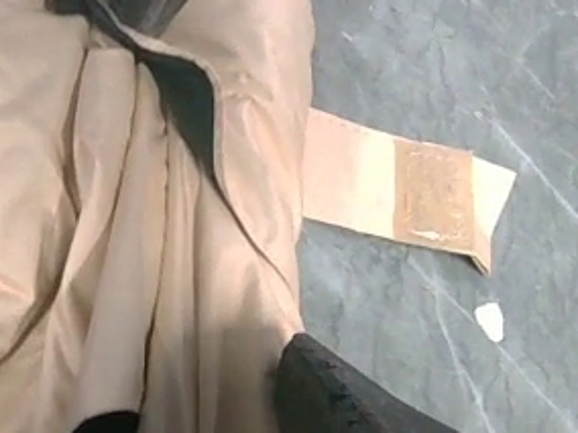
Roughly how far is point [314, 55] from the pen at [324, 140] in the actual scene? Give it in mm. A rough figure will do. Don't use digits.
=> not in frame
